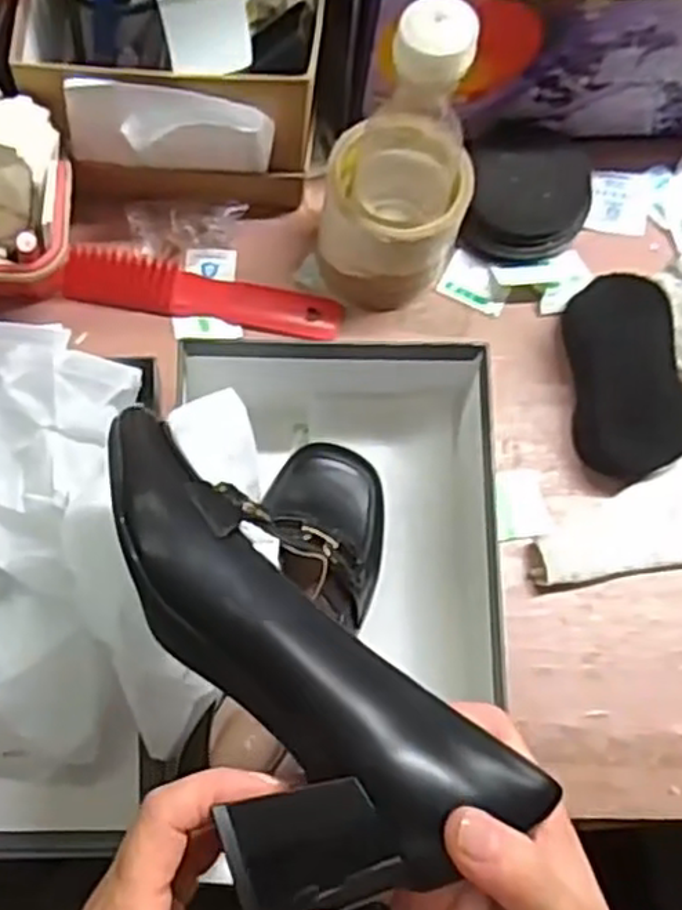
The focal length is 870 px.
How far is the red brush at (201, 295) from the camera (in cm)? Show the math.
Edge pixels: (63, 270), (344, 316)
Actual size parallel to the image plane: about 19.6 cm
Apparent size = sqrt((344 - 63)^2 + (316 - 270)^2) = 285 px
Distance from the camera = focal length * actual size / apparent size = 870 * 19.6 / 285 = 59.8 cm
